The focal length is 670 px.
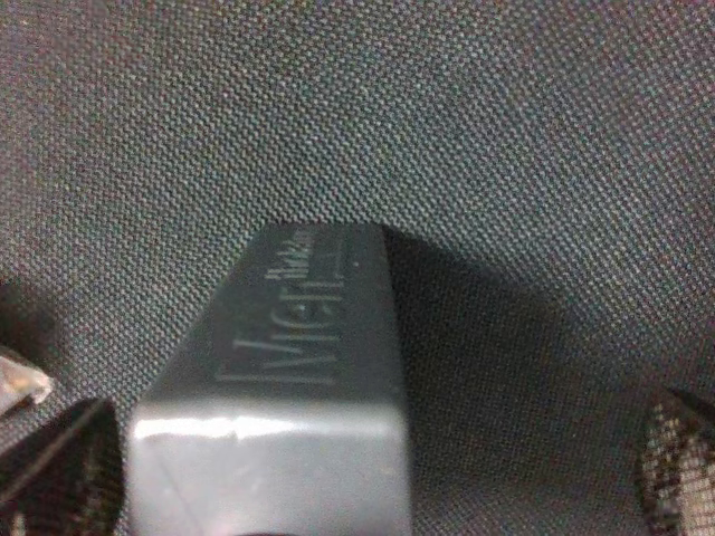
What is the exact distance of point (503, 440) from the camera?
19.1 cm

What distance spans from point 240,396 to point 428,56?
0.358 ft

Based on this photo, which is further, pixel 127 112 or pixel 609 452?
pixel 609 452

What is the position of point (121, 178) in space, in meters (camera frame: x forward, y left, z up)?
(0.171, 0.059, 0.024)

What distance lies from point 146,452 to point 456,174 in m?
0.11

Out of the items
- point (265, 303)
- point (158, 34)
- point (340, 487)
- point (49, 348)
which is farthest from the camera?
point (49, 348)

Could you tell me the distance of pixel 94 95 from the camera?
6.49 inches

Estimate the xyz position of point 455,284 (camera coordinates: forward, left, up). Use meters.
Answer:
(0.178, -0.026, -0.003)

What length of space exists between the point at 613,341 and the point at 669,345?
0.049ft

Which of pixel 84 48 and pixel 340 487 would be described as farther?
pixel 84 48

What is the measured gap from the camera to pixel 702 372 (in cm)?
18.4

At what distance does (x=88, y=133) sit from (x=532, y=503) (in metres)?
0.16

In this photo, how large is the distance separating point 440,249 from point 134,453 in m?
0.11

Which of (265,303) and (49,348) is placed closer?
(265,303)

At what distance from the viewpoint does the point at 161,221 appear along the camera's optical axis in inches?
6.84

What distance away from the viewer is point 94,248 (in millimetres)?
175

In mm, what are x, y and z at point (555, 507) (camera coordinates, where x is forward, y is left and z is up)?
(196, -58, -68)

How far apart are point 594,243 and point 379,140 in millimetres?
62

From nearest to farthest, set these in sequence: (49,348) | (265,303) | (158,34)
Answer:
(265,303)
(158,34)
(49,348)

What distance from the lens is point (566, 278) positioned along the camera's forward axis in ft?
0.58

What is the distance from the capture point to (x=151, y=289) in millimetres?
179

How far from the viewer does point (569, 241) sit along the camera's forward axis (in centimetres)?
17.4

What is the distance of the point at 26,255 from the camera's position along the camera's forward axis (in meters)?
0.18
